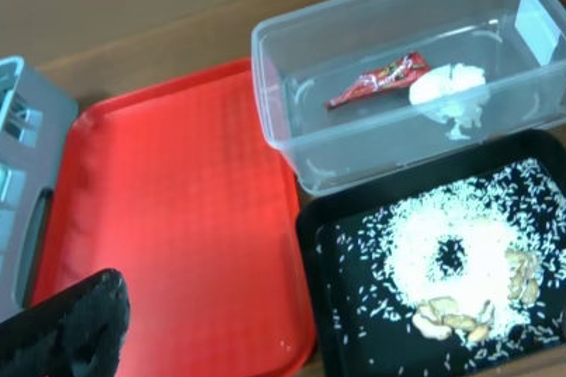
* **the black tray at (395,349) side relative to gripper (left/right):** right
